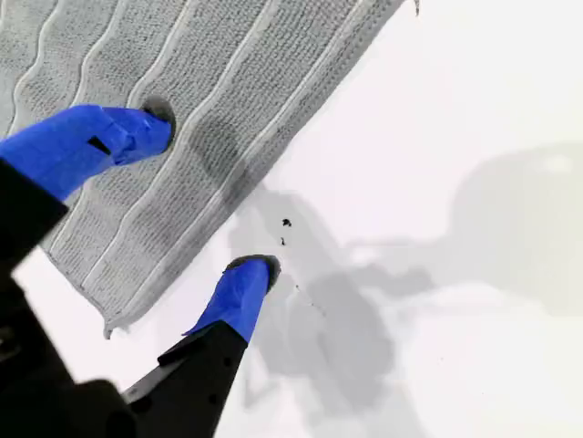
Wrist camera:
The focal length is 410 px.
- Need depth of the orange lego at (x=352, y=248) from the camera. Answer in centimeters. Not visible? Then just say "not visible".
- not visible
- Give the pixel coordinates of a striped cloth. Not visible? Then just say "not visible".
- (x=227, y=74)
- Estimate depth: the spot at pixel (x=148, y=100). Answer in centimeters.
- 17.0 centimeters
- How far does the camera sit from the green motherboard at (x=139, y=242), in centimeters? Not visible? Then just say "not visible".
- not visible
